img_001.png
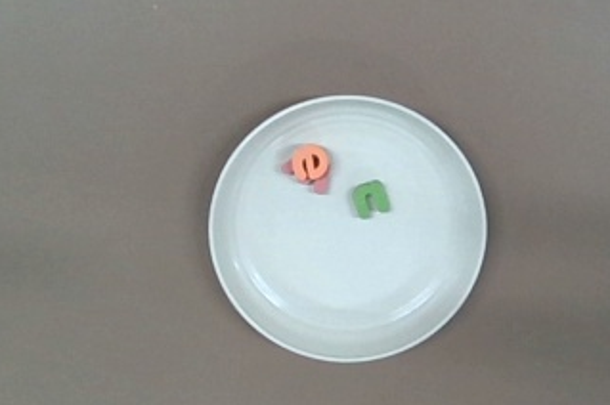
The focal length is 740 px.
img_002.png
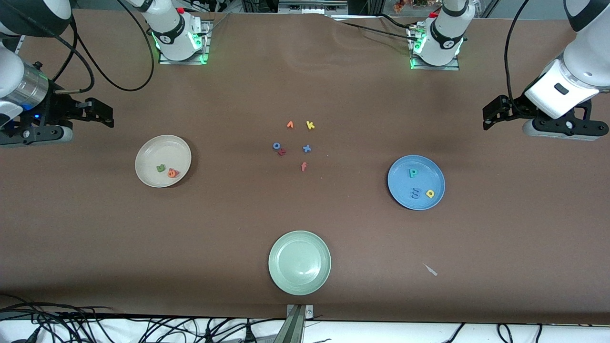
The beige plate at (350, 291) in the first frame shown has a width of 0.199 m.
